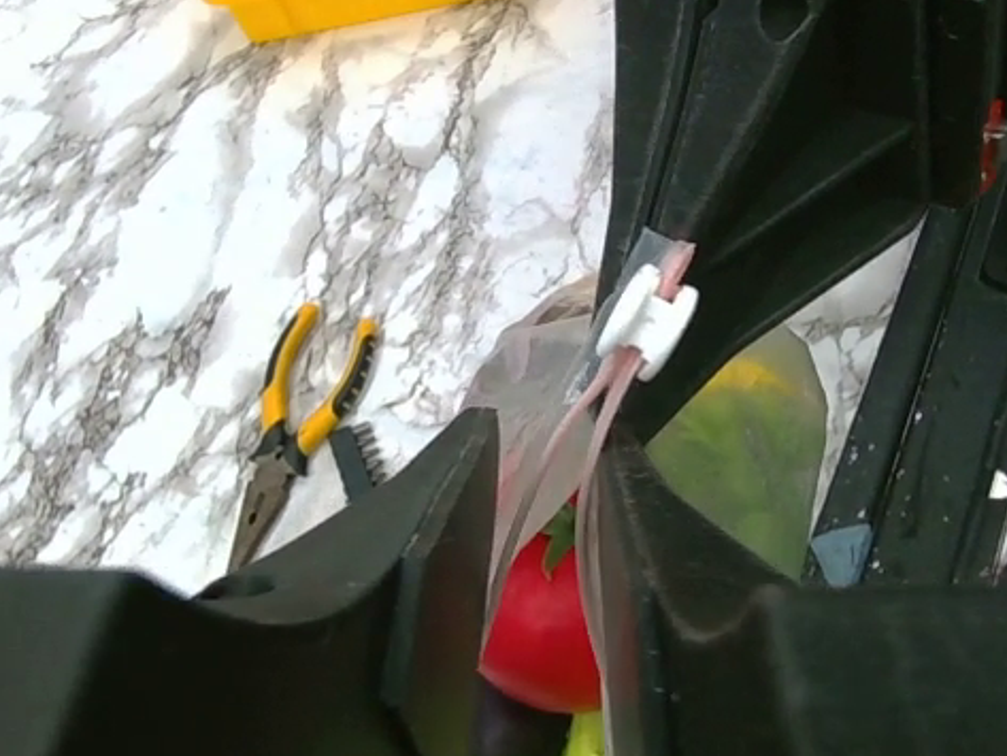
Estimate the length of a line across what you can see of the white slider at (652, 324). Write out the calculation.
Physical size ~ 1.2 cm
Opposite edges: (616, 304), (678, 338)
Apparent size = sqrt((678 - 616)**2 + (338 - 304)**2) = 71 px
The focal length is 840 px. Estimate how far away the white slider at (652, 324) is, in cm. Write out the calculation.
Depth = focal length * physical size / apparent size = 840 * 1.2 / 71 = 14.2 cm
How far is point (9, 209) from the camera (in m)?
0.554
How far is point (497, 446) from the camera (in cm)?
13.7
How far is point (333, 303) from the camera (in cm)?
51.0
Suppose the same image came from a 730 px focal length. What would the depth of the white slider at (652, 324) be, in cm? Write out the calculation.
Depth = focal length * physical size / apparent size = 730 * 1.2 / 71 = 12.3 cm
